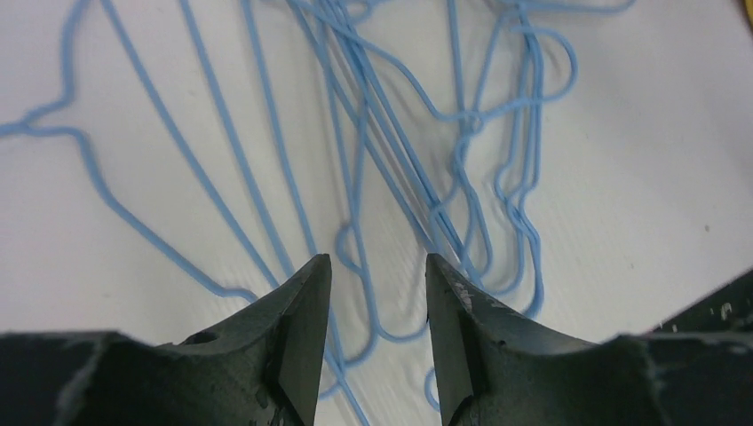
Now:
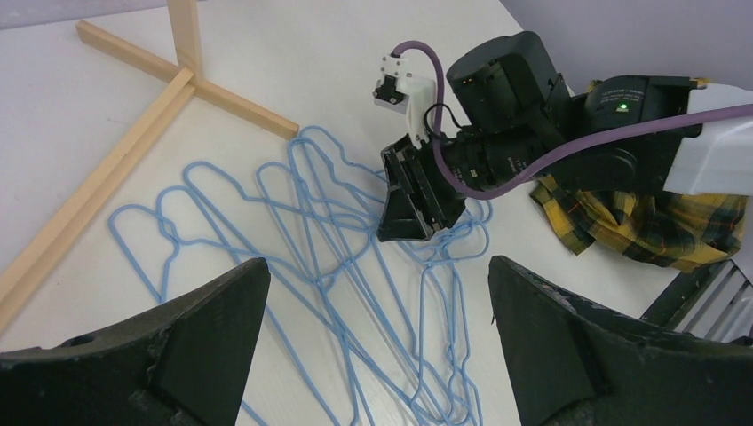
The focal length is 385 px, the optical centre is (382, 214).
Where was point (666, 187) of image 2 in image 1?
moved
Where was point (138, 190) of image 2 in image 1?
out of view
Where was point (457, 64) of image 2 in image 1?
out of view
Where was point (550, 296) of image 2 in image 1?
on the gripper
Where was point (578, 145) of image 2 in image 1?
moved
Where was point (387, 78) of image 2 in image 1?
out of view
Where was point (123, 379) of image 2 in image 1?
on the gripper
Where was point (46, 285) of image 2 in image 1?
out of view
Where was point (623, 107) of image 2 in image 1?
moved
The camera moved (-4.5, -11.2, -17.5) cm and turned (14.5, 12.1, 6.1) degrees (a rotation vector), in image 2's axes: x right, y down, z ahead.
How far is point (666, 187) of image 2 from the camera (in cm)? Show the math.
In image 1: it moved, so can't triangulate
Depth by eye ≈ 26.3 cm
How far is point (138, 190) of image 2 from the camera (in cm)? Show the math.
In image 1: out of view, so can't triangulate
Depth by eye ≈ 40.2 cm
